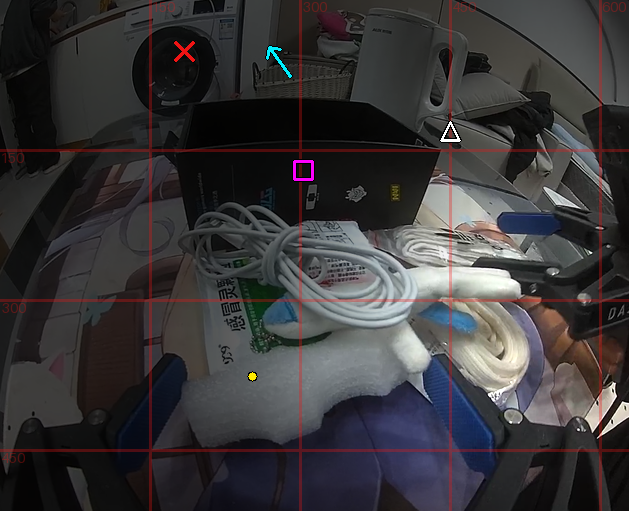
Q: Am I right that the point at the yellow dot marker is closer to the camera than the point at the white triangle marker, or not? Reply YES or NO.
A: YES.
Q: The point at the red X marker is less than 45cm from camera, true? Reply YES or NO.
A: NO.
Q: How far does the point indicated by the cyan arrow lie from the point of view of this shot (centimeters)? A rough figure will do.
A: 111
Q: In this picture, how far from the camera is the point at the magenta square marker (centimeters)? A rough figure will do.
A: 16
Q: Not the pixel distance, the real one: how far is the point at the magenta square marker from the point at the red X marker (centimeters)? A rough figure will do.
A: 138
